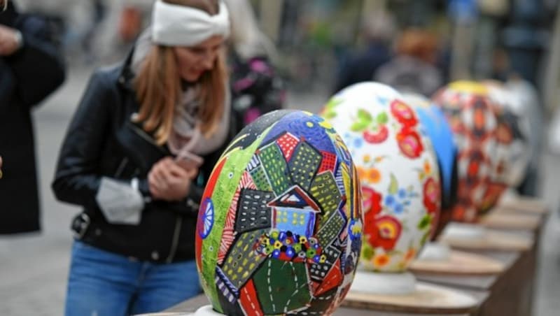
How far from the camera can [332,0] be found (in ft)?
131

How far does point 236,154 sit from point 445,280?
2.19 m

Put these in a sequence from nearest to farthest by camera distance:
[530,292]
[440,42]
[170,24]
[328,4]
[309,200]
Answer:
1. [309,200]
2. [170,24]
3. [530,292]
4. [440,42]
5. [328,4]

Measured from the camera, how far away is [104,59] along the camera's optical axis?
2981 cm

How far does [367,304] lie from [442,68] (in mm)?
9713

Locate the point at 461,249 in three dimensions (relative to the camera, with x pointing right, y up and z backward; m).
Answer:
(0.96, -0.49, -6.34)

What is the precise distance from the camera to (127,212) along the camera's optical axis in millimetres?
4258

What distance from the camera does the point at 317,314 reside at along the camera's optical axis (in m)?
3.36

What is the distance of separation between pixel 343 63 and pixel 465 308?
7685 millimetres

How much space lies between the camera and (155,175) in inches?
165

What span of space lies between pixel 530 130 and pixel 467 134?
4292 millimetres

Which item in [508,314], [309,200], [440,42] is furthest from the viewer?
[440,42]

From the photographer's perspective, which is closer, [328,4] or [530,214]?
[530,214]

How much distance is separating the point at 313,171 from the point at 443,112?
11.8 feet

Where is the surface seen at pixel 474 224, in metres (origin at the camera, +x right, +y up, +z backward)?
(1.10, -0.38, -6.76)

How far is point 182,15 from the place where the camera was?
13.7 ft

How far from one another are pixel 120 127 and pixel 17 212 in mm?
606

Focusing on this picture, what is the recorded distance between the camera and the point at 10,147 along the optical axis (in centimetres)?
461

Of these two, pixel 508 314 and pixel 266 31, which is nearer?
pixel 508 314

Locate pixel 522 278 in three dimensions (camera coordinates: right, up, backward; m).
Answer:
(1.35, -0.67, -6.65)

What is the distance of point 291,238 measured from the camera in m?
3.22

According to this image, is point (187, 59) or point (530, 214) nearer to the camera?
point (187, 59)

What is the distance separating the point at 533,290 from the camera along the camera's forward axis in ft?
25.3
